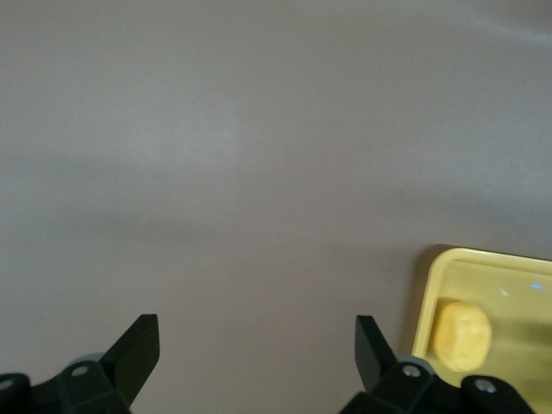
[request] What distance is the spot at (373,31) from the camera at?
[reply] The spot at (373,31) sits about 43.1 centimetres away.
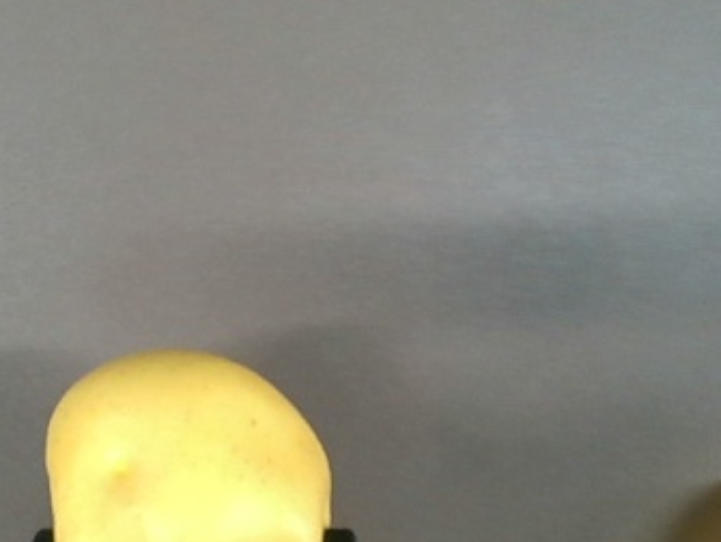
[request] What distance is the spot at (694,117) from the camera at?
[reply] The spot at (694,117) sits about 25.0 centimetres away.
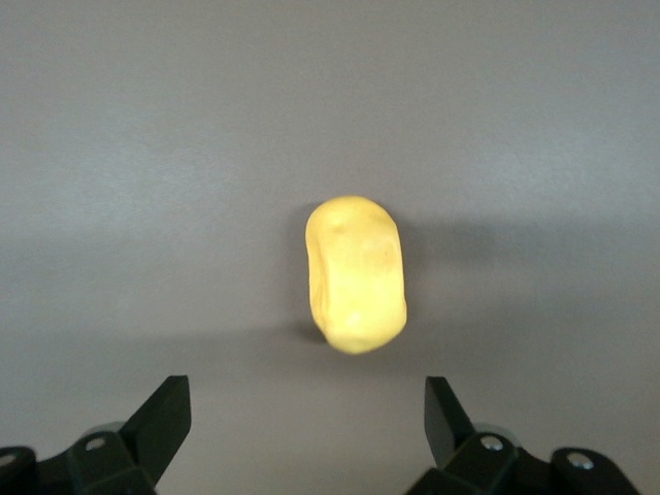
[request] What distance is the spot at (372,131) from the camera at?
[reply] The spot at (372,131) sits about 24.8 centimetres away.
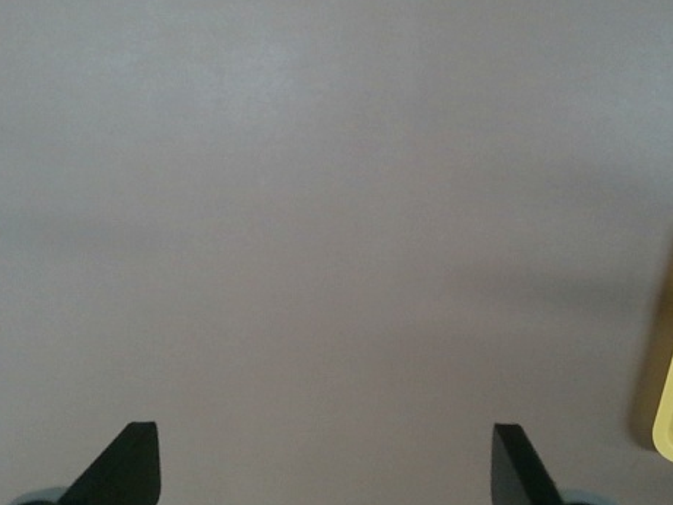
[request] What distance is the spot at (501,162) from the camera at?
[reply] The spot at (501,162) sits about 52.6 centimetres away.
